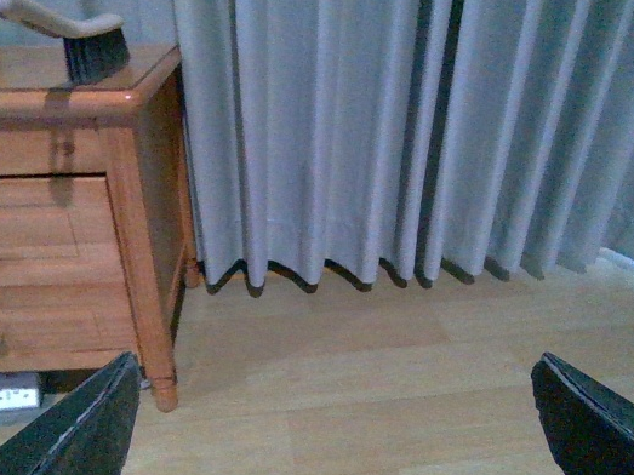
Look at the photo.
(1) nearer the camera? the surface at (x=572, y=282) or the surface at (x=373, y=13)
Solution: Looks like the surface at (x=373, y=13).
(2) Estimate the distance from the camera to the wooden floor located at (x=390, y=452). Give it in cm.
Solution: Its depth is about 71.8 cm.
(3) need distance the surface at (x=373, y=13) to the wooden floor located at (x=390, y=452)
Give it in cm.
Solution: Straight line: 70.1 cm.
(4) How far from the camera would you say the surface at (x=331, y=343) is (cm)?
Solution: Its depth is about 94.1 cm.
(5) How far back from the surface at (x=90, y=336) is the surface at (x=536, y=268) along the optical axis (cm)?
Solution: The surface at (x=536, y=268) is farther by 46.3 cm.
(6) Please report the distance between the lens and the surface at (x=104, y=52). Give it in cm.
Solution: Looks like 62.3 cm.
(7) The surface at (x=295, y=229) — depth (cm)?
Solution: The depth is 96.8 cm.
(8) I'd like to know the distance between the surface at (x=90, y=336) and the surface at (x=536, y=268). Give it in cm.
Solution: They're about 92.7 cm apart.
